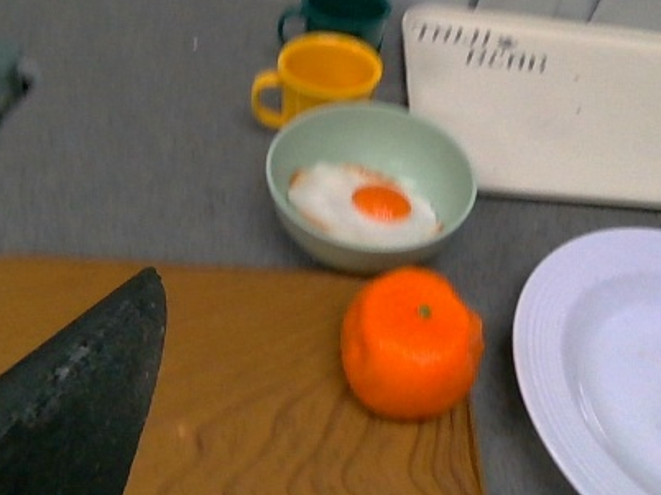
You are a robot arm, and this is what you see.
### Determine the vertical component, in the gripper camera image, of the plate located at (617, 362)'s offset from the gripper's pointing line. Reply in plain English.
Just 230 mm down.

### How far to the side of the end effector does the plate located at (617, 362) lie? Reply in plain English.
About 137 mm right, I think.

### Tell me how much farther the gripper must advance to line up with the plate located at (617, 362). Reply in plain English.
Close to 204 mm.

